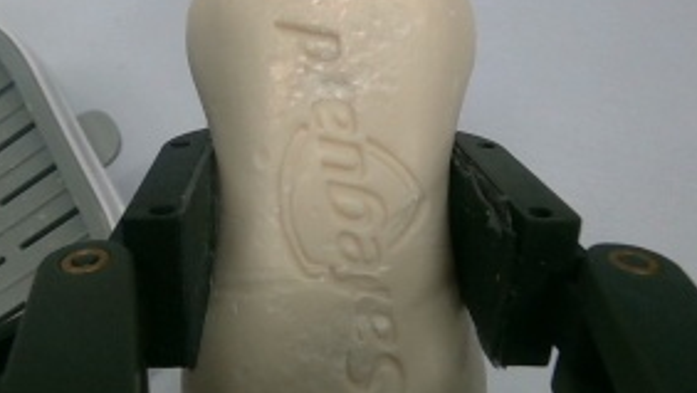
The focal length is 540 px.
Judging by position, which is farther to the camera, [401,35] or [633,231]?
[633,231]

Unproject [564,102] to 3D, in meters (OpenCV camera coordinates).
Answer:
(0.090, -0.040, 0.235)

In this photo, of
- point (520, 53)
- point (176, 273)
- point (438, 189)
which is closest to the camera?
point (176, 273)

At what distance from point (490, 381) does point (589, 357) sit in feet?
0.46

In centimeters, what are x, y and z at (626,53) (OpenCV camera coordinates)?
(12.0, -6.3, 24.4)

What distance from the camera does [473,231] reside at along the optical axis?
0.305 feet

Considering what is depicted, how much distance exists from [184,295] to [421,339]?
41 mm

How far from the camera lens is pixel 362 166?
92mm

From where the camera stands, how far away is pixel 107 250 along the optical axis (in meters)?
0.07

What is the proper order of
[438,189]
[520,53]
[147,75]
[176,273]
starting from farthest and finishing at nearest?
1. [520,53]
2. [147,75]
3. [438,189]
4. [176,273]

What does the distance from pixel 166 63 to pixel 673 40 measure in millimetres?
220

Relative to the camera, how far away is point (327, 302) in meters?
0.09

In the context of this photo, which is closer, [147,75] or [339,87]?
[339,87]

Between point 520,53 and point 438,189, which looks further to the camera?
point 520,53

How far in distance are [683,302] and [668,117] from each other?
200mm

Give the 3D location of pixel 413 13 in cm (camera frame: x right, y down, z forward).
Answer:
(1.1, -3.2, 9.4)

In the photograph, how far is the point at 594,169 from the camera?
231 mm

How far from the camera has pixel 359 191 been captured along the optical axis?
9.2 centimetres

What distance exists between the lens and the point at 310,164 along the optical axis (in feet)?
0.30

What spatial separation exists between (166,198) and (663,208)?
21.8 centimetres

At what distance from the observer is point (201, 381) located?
93 millimetres

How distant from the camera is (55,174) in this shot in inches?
6.30

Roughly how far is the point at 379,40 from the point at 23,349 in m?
0.07
